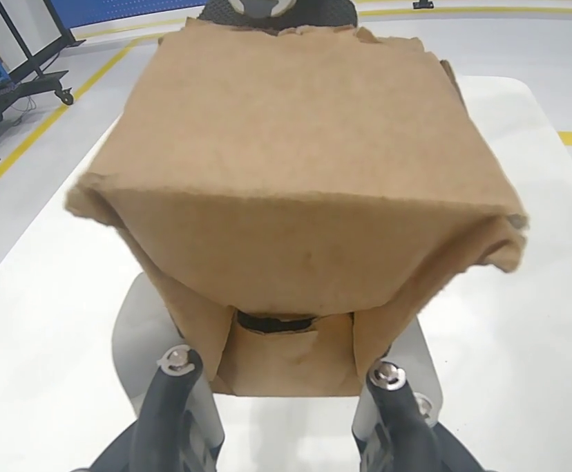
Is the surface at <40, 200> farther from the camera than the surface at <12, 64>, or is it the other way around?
The surface at <12, 64>.
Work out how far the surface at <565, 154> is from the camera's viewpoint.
Approximately 37.7 cm.
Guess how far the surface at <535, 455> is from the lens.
Approximately 17.3 cm.
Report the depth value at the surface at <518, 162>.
Approximately 37.1 cm.
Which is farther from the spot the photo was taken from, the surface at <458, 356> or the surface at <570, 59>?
The surface at <570, 59>.
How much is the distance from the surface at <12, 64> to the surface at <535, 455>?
Approximately 354.9 cm.
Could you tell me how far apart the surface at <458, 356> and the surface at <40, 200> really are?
Approximately 177.7 cm.
